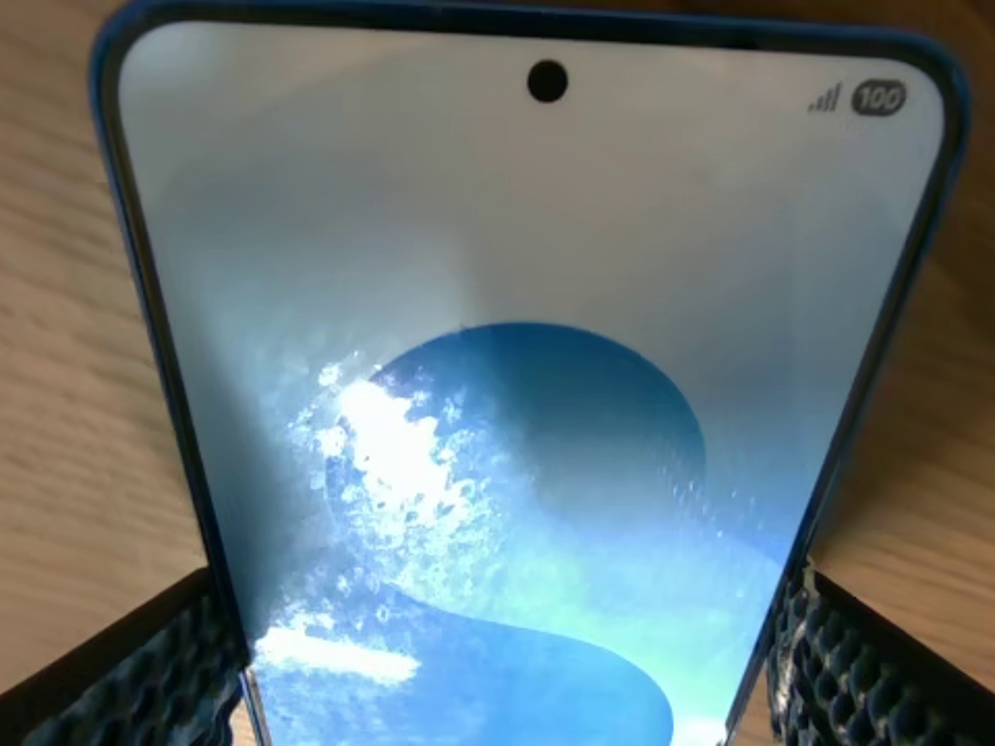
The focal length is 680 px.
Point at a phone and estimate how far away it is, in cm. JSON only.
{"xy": [529, 235], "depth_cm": 6.7}
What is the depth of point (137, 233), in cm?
6.7
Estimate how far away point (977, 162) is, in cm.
6.9
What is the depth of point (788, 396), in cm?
7.8
